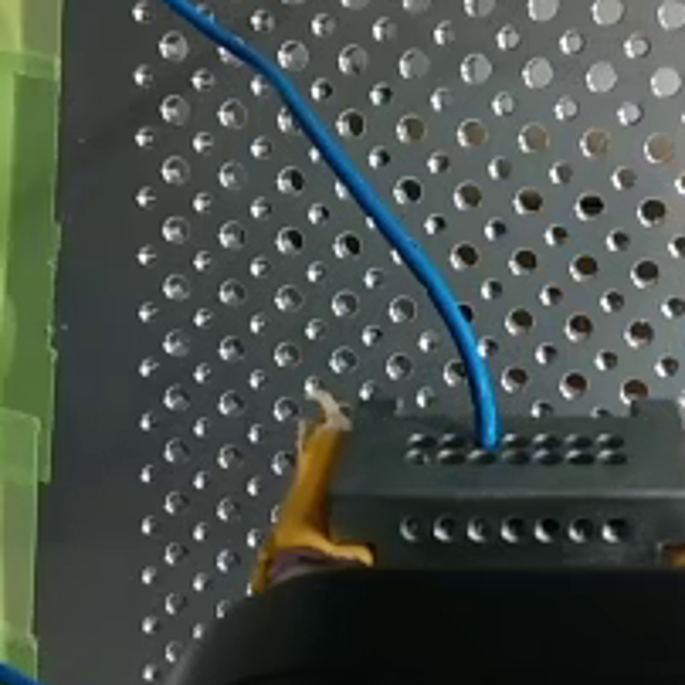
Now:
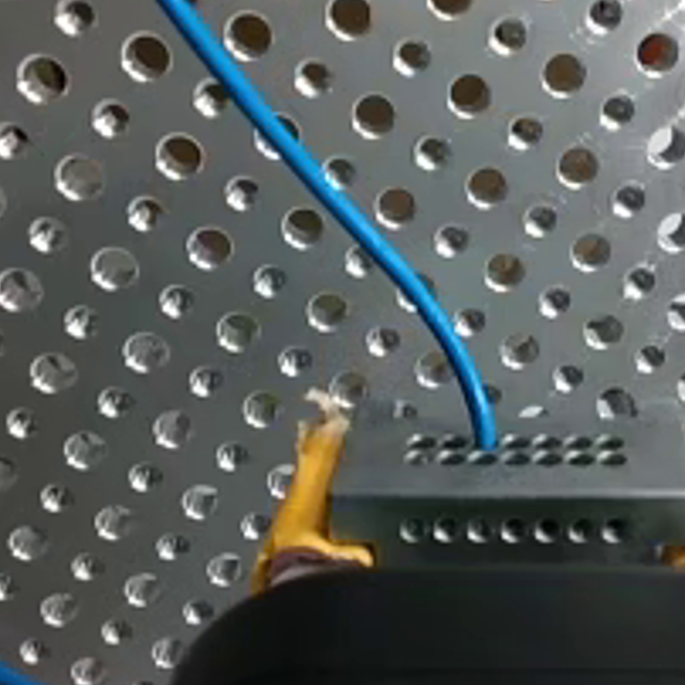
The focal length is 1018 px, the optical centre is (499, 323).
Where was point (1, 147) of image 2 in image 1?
hidden
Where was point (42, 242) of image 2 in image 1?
hidden
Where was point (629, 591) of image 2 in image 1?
on the gripper
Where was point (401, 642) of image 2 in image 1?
on the gripper
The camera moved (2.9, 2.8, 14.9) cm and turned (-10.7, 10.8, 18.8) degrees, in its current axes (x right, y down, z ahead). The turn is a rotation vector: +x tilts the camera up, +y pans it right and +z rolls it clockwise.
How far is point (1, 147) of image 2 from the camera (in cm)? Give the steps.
Match in image 1: hidden, so can't triangulate
Depth by eye ≈ 20.2 cm
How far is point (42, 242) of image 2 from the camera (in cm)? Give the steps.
Match in image 1: hidden, so can't triangulate
Depth by eye ≈ 21.0 cm
